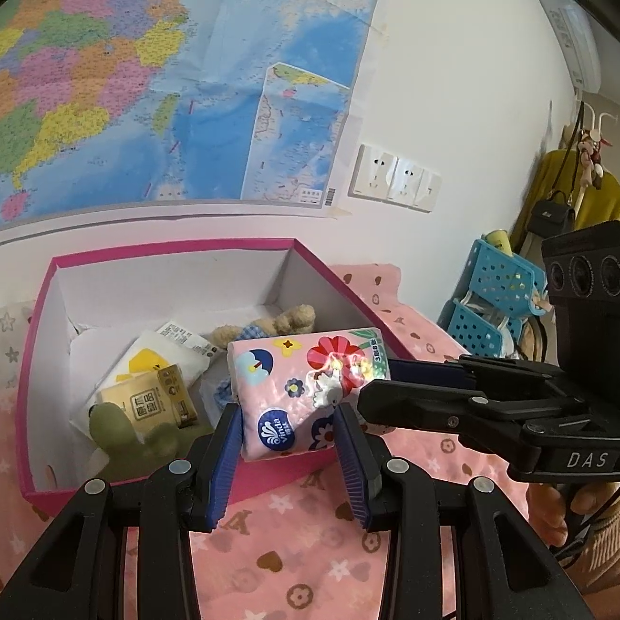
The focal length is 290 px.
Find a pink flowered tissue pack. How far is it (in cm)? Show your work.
Location: (289, 382)
Edges: (304, 334), (320, 449)
Size in the image = √((320 − 304)² + (449 − 334)²) = 116 px
Actual size ≈ 5.1 cm
Depth = focal length × actual size ÷ size in the image = 290 × 5.1 ÷ 116 = 12.8 cm
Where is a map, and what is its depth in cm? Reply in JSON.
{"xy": [207, 128], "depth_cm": 25.2}
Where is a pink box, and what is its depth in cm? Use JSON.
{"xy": [96, 300], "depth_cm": 27.6}
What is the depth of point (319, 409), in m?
0.122
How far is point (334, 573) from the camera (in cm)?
17.2
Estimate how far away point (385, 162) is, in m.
0.395
